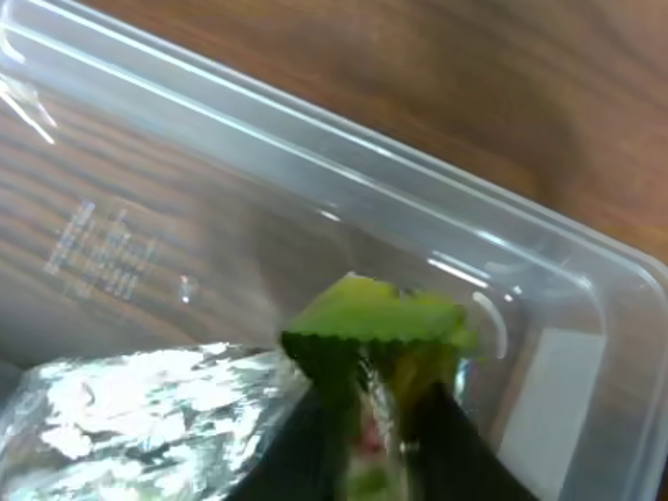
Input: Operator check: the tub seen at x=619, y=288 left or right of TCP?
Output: Right, as far as I can tell.
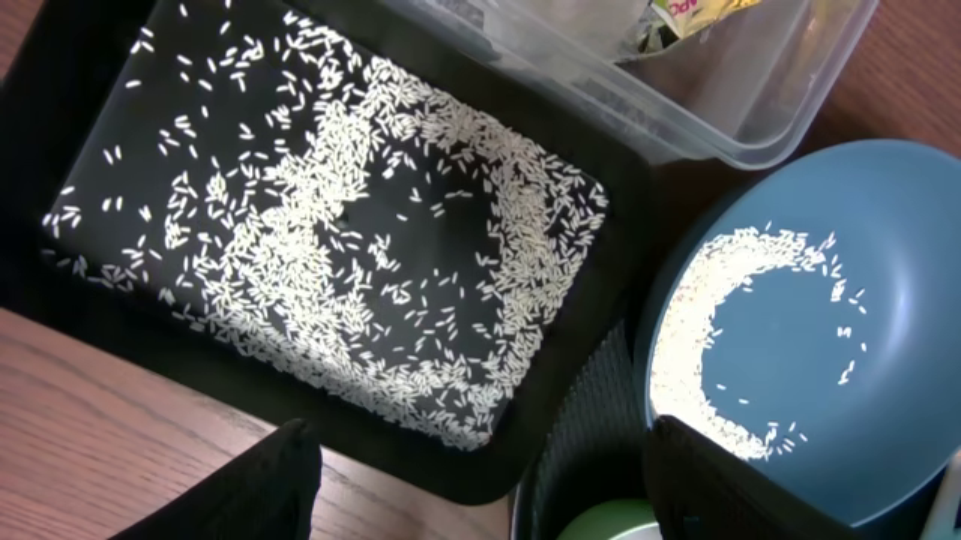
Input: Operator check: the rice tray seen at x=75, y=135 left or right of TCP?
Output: Left, as far as I can tell.
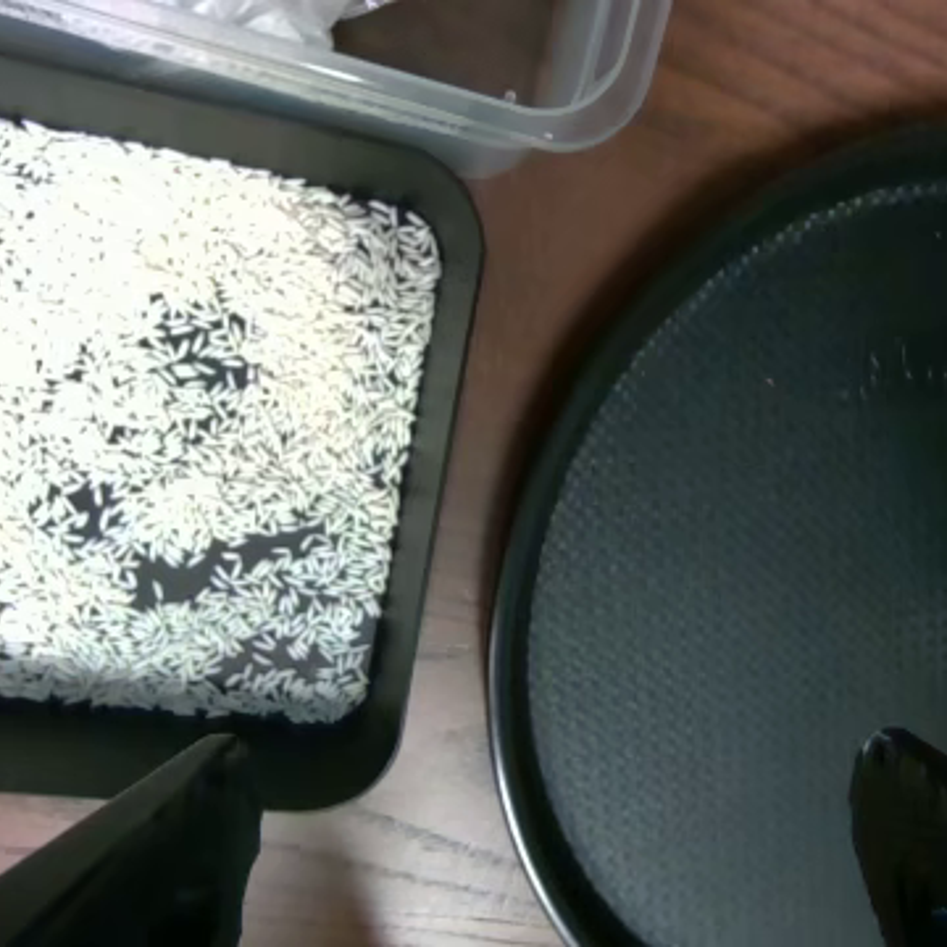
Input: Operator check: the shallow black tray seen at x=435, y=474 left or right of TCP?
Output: Left, as far as I can tell.
